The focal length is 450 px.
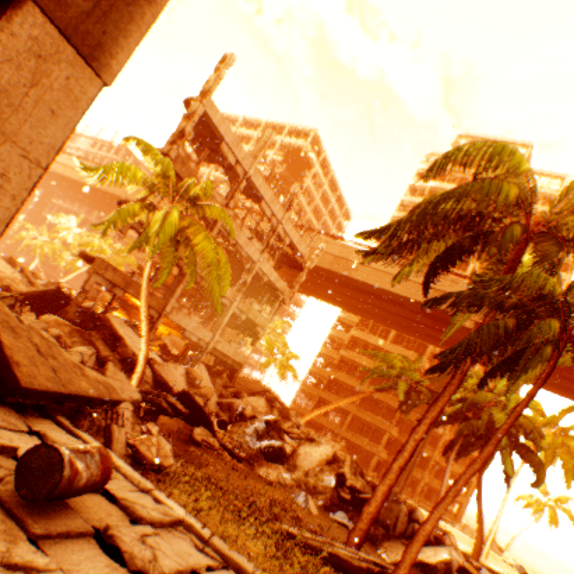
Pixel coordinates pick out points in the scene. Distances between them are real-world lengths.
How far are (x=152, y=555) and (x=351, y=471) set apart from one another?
16.0 metres

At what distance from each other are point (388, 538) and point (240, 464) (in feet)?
19.0

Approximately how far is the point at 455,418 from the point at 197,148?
79.6 ft

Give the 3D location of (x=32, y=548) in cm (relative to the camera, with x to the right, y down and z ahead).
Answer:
(-215, 222, 357)

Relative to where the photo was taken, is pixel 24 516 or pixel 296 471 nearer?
pixel 24 516

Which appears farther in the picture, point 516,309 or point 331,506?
point 331,506

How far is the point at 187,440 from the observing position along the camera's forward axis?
15236 mm

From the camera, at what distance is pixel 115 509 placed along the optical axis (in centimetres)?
533

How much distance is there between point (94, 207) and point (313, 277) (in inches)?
1847

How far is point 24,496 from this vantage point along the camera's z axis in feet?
13.4

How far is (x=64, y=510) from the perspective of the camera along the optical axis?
448 cm

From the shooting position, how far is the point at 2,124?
1323 millimetres

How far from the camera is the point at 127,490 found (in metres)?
6.06

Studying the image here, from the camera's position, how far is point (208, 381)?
25.8 metres

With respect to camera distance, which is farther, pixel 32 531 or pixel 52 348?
pixel 52 348

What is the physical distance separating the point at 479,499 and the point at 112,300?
24899 millimetres

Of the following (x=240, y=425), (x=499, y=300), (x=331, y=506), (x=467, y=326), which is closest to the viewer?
(x=499, y=300)

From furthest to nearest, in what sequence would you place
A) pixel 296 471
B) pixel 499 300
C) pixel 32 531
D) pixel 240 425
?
1. pixel 240 425
2. pixel 296 471
3. pixel 499 300
4. pixel 32 531

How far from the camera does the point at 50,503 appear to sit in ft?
14.6

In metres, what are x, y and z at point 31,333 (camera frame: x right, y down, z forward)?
(-4.81, 0.90, 8.30)

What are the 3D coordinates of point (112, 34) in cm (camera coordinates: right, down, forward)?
(-56, -80, 151)

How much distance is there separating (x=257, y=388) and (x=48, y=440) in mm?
28854

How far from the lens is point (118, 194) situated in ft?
198
